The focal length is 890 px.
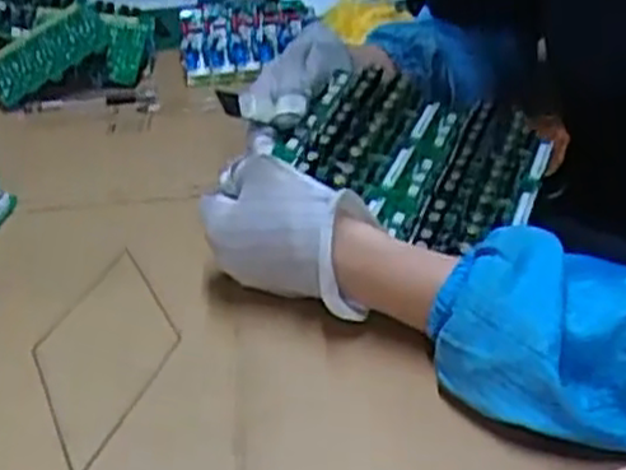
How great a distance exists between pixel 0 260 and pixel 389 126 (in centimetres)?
28.7

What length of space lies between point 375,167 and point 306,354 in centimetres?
16.6

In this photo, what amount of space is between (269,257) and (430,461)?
0.145 metres

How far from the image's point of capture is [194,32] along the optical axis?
2.948 ft

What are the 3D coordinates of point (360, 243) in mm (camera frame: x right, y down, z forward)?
(26, 5, 487)

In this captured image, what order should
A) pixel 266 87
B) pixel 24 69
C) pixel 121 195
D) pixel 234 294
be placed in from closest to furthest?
pixel 234 294 < pixel 266 87 < pixel 121 195 < pixel 24 69

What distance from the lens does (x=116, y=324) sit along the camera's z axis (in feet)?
1.790

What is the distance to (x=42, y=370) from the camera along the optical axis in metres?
0.506

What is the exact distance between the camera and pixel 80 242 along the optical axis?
0.636 meters

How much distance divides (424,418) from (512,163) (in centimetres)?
24.1

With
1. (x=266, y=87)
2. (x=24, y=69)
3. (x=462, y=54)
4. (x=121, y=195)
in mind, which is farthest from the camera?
(x=24, y=69)

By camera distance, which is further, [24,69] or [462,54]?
[24,69]

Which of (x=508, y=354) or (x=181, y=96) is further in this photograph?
(x=181, y=96)

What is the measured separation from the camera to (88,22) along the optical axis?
89.9 centimetres

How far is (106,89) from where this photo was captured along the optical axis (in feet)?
2.968

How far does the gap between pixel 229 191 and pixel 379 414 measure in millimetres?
169

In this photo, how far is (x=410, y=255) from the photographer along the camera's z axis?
0.488 m

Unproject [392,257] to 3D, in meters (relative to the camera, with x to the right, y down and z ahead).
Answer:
(0.043, 0.013, 0.489)

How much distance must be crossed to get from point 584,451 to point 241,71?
0.588 meters

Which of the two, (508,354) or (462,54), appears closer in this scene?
(508,354)

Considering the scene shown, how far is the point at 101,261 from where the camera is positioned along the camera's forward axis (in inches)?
24.04

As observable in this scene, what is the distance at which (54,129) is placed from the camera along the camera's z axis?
2.752ft

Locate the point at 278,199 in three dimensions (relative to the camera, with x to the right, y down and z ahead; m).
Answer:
(-0.020, -0.020, 0.506)
